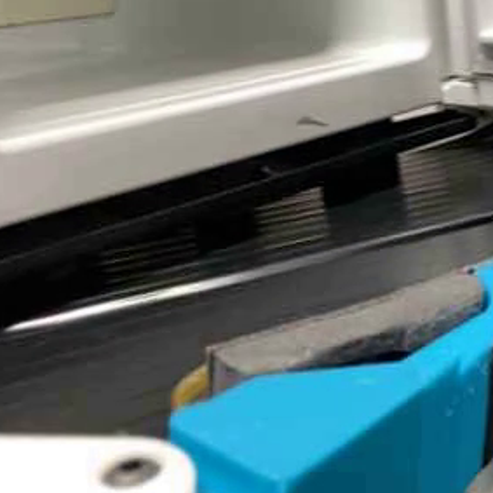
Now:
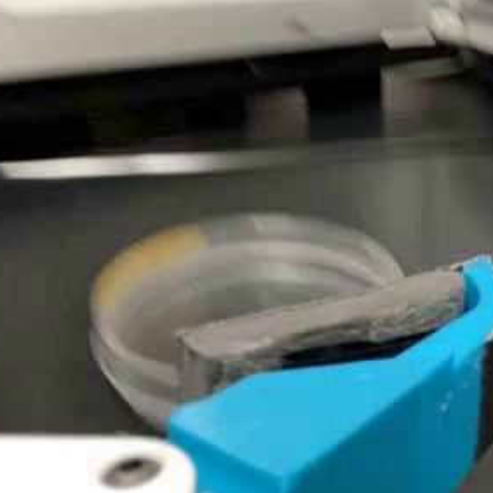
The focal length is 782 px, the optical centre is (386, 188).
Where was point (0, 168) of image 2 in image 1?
[10, 322]
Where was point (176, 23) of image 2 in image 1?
[180, 137]
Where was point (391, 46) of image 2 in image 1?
[397, 120]
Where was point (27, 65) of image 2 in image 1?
[26, 206]
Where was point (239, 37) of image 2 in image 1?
[247, 141]
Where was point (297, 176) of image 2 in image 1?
[334, 280]
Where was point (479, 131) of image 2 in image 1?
out of view
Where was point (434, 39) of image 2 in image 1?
[444, 107]
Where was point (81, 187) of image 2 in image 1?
[100, 330]
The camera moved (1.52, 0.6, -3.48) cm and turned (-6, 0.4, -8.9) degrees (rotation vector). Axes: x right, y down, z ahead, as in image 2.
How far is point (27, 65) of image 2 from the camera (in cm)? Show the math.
In image 1: (26, 206)
Lens distortion: small
With the camera's turn undone = (26, 206) rotated by (6, -0.4, 8.9) degrees = (25, 67)
Disparity in x = 25 − 27 = -2 px, too small to triangulate
Estimated depth ≈ 39.3 cm
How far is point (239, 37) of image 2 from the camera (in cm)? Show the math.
In image 1: (247, 141)
Lens distortion: small
With the camera's turn undone = (247, 141) rotated by (6, -0.4, 8.9) degrees = (255, 36)
Disparity in x = 255 − 239 = 16 px
Pixels from centre = 255 − 386 = -131 px
Depth = (focal length × move right − pixels from centre × move ahead) / disparity = (782 × 1.52 − (-131) × (-3.48)) / 16 = (1188.64 − 455.88) / 16 = 732.76 / 16 = 45.8 cm
